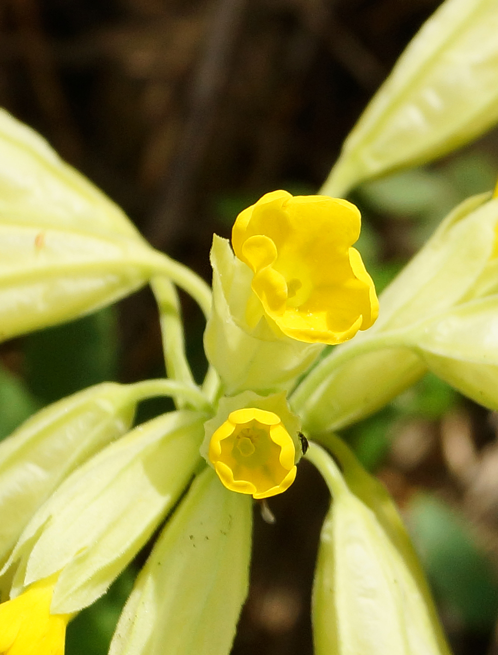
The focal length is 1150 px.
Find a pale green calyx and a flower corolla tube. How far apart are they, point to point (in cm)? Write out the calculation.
Pale green calyx: at (108, 511), depth ≈ 7.6 cm
Flower corolla tube: at (307, 265), depth ≈ 7.3 cm
Offset across the image ≈ 2.1 cm
Depth offset = 7.6 - 7.3 = 0.3 cm
Distance = √(offset across the image² + depth offset²) = √(2.1² + 0.3²) = 2.1 cm
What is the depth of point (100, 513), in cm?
7.5
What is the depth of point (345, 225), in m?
0.071
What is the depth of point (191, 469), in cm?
8.0
